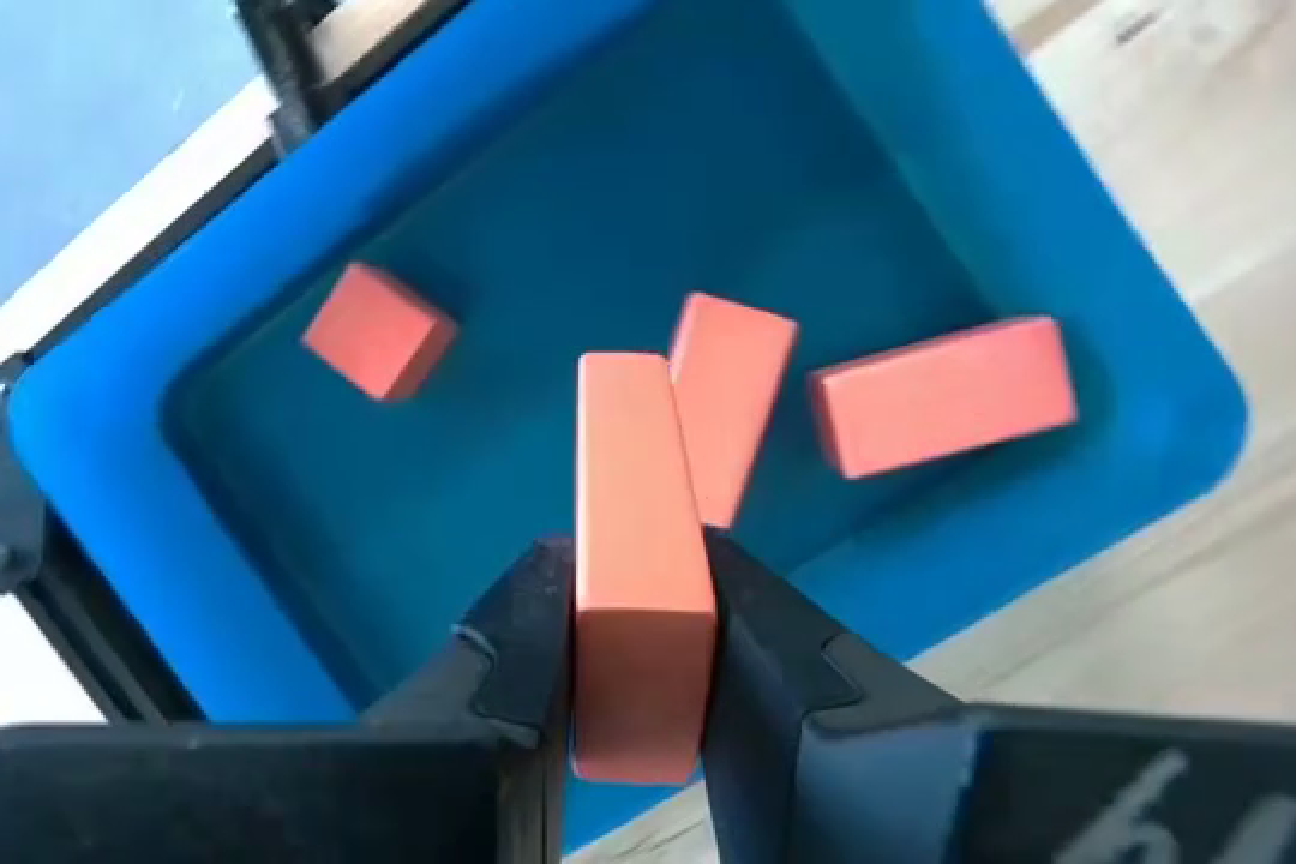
Give your best guess for how wide the orange-red bar near (644,620) is. Use millimeters.
about 15 mm
Give your best guess for how wide the orange-red block near (927,399) is. Use millimeters.
about 31 mm
Does the orange-red block near (927,399) or the orange-red bar near (644,620) sit farther from the camera?
the orange-red block
